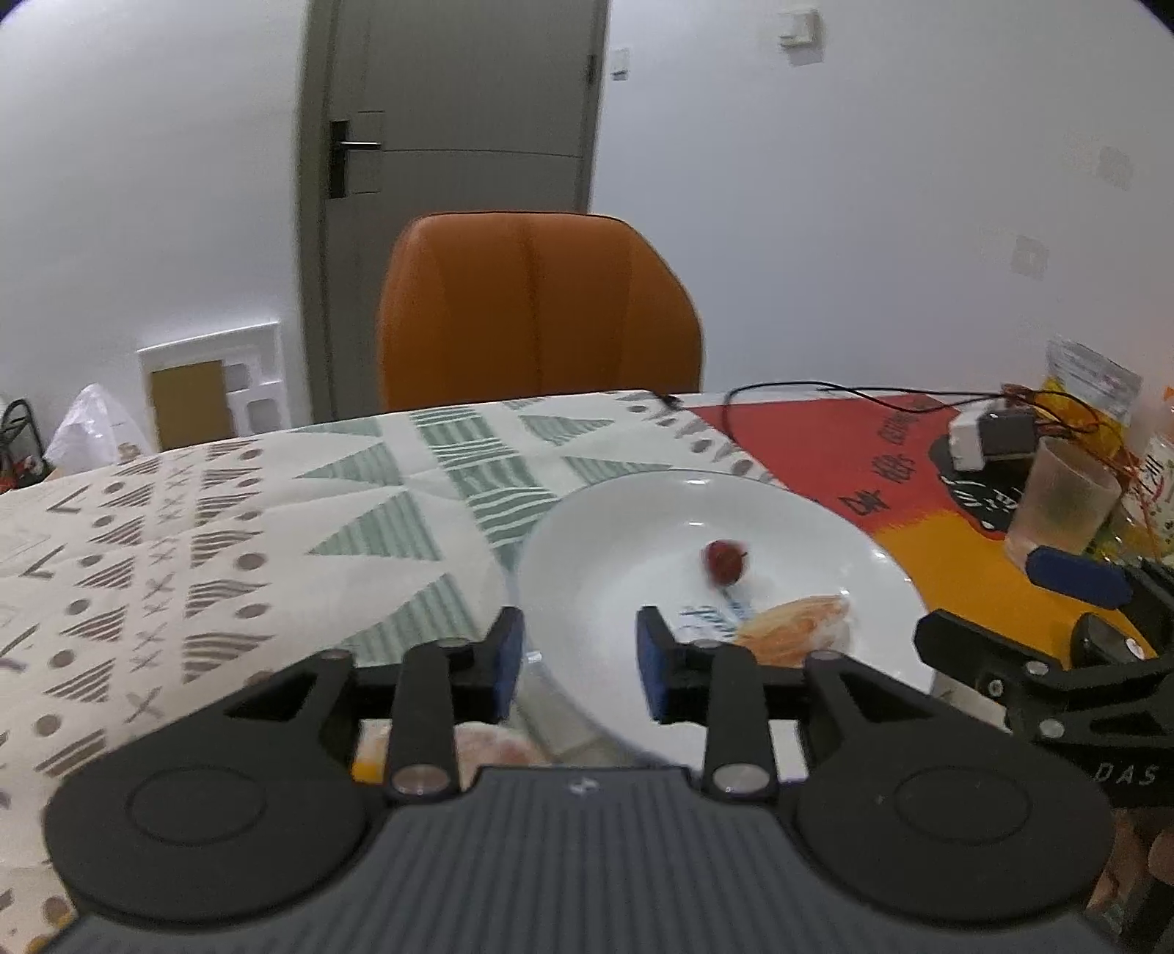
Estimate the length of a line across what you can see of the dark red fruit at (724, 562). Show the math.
Real span ≈ 2.5 cm
Opposite edges: (724, 540), (724, 586)
Span in pixels = 586 − 540 = 46 px
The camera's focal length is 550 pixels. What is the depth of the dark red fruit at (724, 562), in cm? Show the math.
Depth = focal length × real span / span in pixels = 550 × 2.5 / 46 = 29.9 cm
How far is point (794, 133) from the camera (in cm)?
83.1
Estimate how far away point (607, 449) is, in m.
0.419
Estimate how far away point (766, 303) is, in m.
1.039
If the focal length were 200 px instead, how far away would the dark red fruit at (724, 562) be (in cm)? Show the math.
Depth = focal length × real span / span in pixels = 200 × 2.5 / 46 = 10.9 cm
